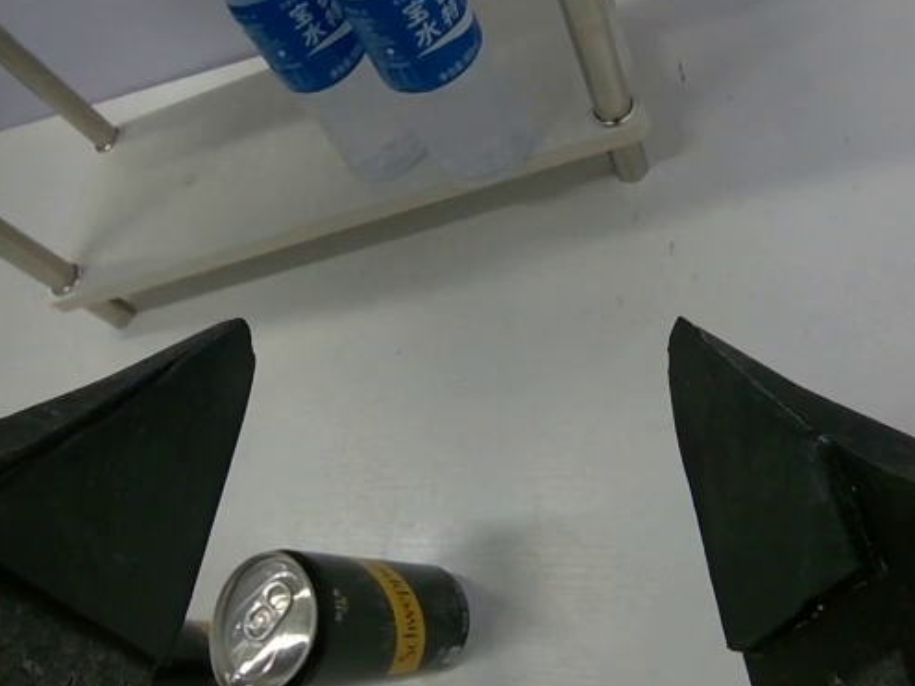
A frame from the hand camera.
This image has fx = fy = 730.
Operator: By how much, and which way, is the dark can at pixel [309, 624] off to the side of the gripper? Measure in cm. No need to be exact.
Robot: It comes to 6 centimetres left.
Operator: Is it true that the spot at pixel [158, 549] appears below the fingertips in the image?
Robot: Yes.
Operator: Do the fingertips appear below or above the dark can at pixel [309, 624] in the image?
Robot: The fingertips appear above the dark can at pixel [309, 624] in the image.
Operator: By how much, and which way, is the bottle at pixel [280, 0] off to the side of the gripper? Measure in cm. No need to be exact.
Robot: It comes to 11 centimetres left.
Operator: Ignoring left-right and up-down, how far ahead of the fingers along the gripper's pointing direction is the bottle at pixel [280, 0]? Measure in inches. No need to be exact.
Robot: Something like 11 inches.
